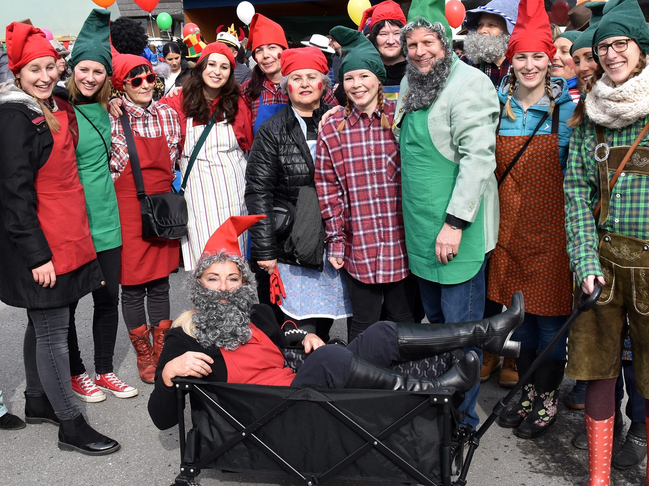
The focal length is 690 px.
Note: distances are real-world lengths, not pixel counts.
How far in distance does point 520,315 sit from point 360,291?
873 mm

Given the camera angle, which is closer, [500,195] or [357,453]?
[357,453]

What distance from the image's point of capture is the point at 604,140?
2784 millimetres

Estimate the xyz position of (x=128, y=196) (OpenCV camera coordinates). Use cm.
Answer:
(-114, -27, 395)

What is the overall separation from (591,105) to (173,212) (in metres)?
2.31

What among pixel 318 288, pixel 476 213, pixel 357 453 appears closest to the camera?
pixel 357 453

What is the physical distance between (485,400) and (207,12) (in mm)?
13133

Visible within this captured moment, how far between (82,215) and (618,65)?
8.07 ft

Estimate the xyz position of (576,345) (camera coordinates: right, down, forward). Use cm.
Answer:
(103, 42, 290)

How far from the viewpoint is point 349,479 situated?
8.81 ft

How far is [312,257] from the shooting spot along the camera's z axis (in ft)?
11.5

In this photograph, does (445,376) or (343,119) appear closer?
(445,376)

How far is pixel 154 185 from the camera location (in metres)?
4.02

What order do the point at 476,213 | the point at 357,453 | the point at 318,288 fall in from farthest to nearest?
1. the point at 318,288
2. the point at 476,213
3. the point at 357,453

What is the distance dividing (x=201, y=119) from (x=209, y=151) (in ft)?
0.65

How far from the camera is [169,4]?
776 inches

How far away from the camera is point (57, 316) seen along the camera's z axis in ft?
10.8

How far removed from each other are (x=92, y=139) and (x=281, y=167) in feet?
3.37

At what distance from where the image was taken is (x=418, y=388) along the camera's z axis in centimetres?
273

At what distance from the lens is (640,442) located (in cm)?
324

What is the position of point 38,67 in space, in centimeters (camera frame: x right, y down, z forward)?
(-135, -83, 318)

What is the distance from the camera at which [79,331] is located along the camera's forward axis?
16.6 ft
